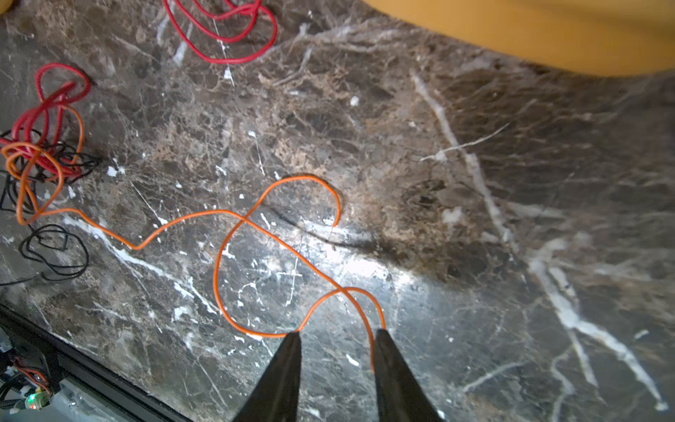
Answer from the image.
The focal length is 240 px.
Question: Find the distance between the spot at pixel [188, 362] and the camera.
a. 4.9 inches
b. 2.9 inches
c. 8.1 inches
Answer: c.

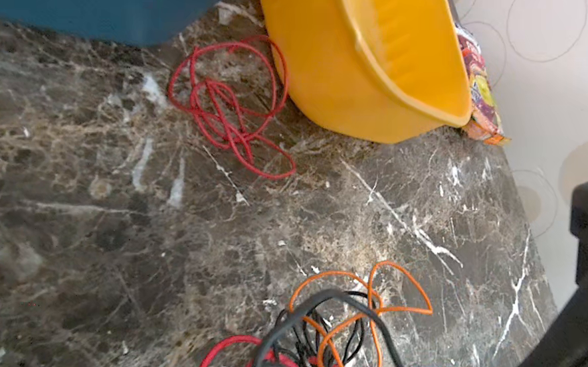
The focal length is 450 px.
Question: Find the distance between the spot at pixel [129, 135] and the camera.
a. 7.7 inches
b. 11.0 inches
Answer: a.

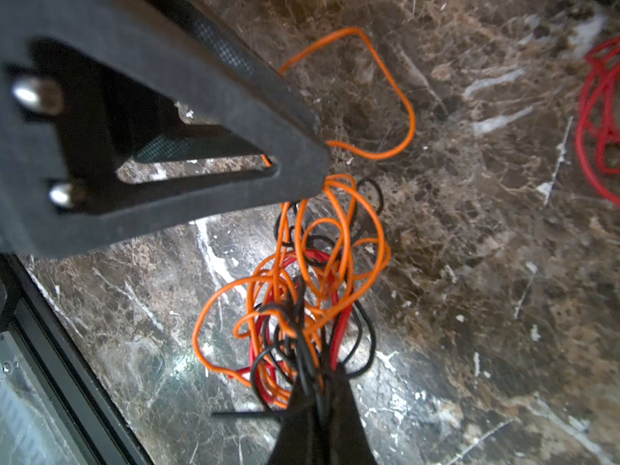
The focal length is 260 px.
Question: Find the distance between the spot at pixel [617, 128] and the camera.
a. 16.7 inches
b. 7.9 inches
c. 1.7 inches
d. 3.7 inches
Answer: d.

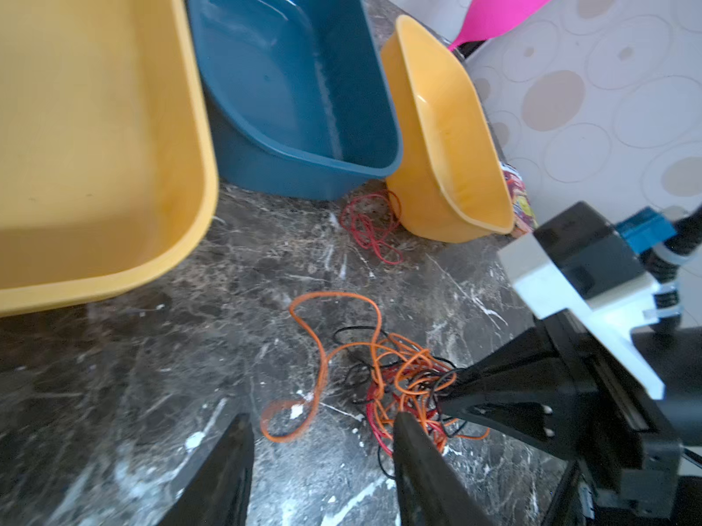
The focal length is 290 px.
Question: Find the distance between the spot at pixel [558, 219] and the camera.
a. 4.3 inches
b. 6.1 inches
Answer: b.

